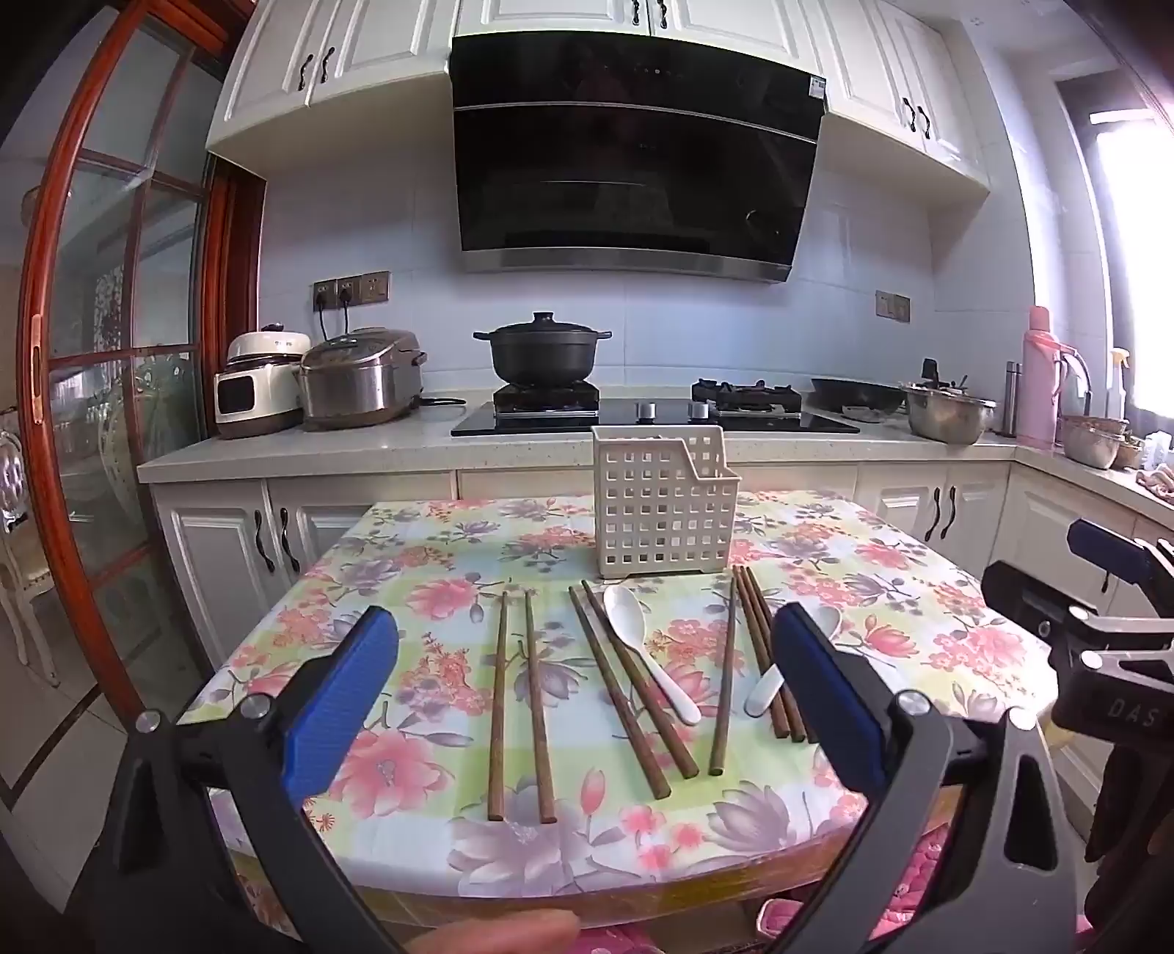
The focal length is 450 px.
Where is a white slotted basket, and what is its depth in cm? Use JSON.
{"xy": [666, 488], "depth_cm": 44.2}
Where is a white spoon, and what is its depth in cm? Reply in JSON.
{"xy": [621, 604], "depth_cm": 39.0}
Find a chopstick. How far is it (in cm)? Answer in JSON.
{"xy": [658, 783], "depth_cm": 21.9}
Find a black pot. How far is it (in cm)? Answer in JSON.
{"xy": [544, 352], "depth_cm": 87.5}
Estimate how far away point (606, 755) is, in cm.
24.7
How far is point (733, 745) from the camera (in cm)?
24.6
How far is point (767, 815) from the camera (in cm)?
18.9
